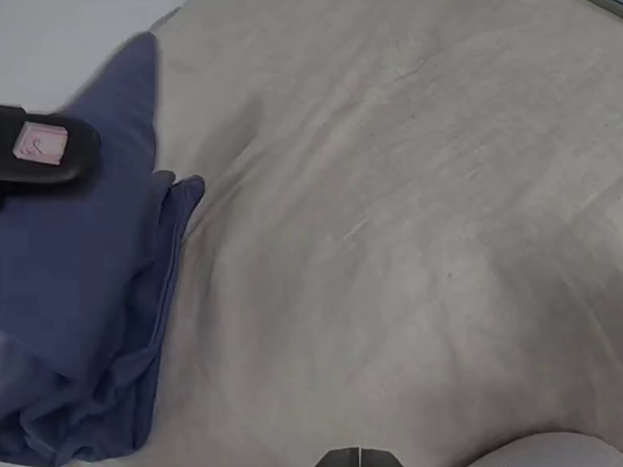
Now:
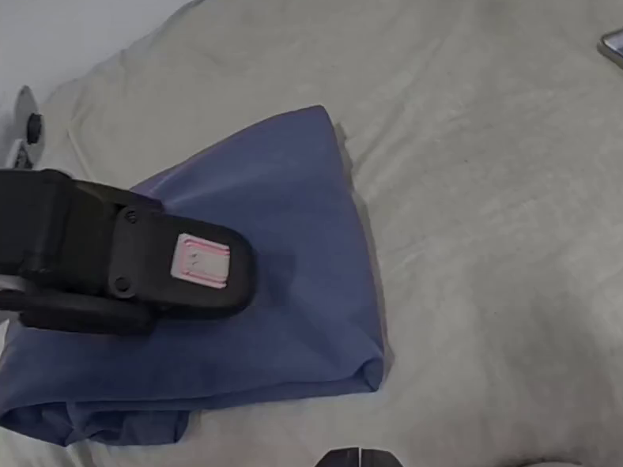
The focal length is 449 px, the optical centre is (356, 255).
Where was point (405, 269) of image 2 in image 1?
[354, 240]
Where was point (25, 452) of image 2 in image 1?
out of view
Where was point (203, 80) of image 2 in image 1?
[169, 89]
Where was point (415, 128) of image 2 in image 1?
[362, 94]
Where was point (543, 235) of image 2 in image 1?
[498, 180]
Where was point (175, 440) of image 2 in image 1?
[146, 448]
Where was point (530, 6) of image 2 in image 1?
out of view
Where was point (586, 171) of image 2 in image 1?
[542, 104]
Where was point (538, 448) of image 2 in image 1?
[520, 422]
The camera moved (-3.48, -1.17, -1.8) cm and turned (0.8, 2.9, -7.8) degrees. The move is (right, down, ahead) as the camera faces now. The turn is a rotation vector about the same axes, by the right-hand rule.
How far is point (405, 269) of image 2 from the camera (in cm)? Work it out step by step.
In image 1: (354, 240)
Lens distortion: small
Corrected for the turn = (354, 240) rotated by (-0.8, -2.9, 7.8) degrees = (333, 245)
Shift in x = 333 − 405 = -72 px
Pixels from centre = 333 − 356 = -23 px
Depth = (focal length × move right − pixels from centre × move ahead) / shift = (449 × (-3.48) − (-23) × (-1.8)) / (-72) = (-1562.52 − 41.4) / (-72) = -1603.92 / (-72) = 22.3 cm
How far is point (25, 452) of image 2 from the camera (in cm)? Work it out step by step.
In image 1: out of view, so can't triangulate
Estimated depth ≈ 24.1 cm
